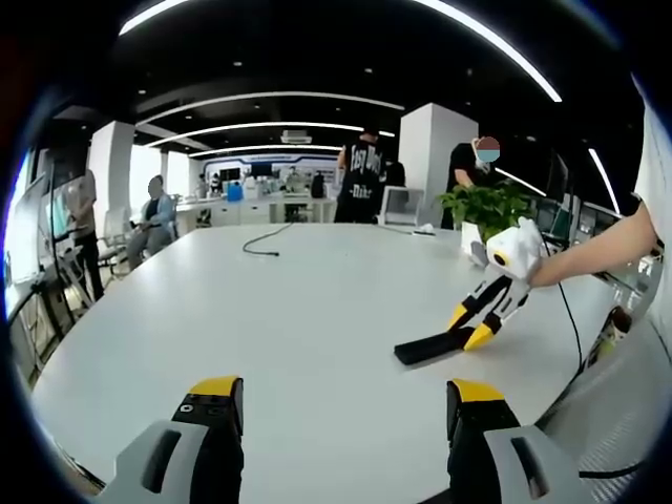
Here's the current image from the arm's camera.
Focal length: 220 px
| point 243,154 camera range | 485.6 cm |
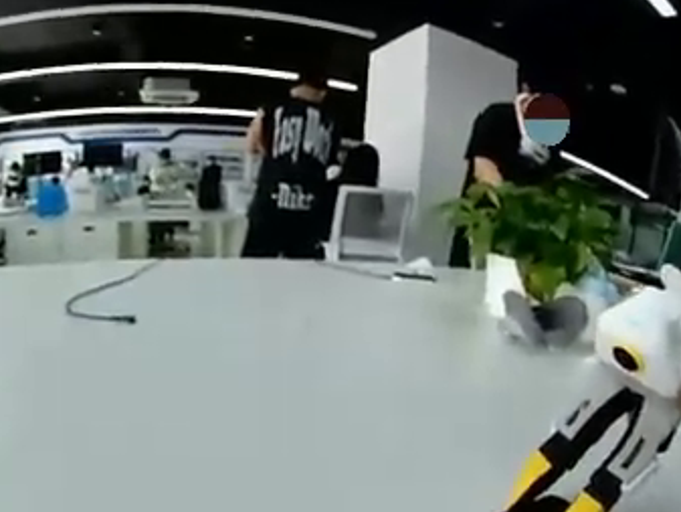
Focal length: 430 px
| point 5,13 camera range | 249.0 cm |
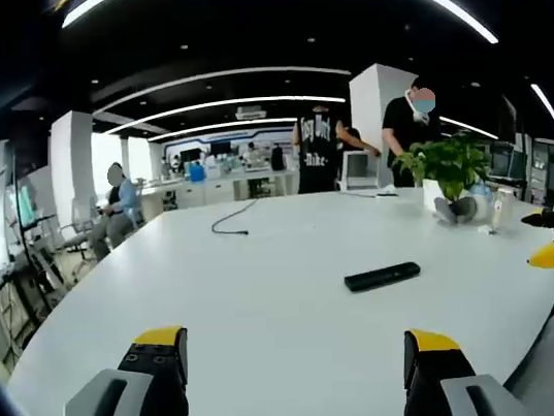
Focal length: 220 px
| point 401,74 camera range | 251.7 cm |
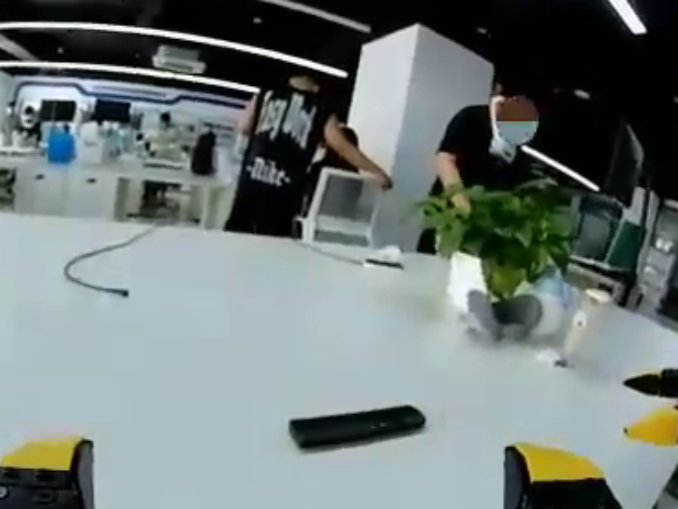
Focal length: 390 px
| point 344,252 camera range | 122.4 cm |
